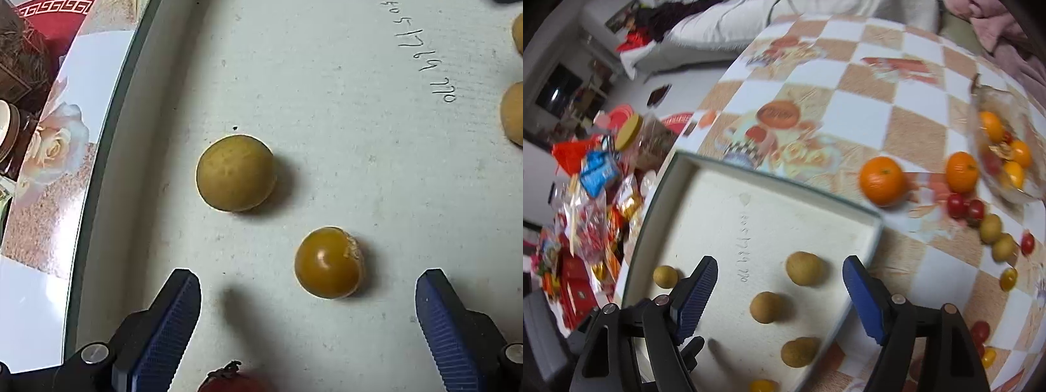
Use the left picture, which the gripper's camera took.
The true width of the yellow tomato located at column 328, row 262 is 0.021 m.
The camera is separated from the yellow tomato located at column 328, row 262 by 0.115 m.
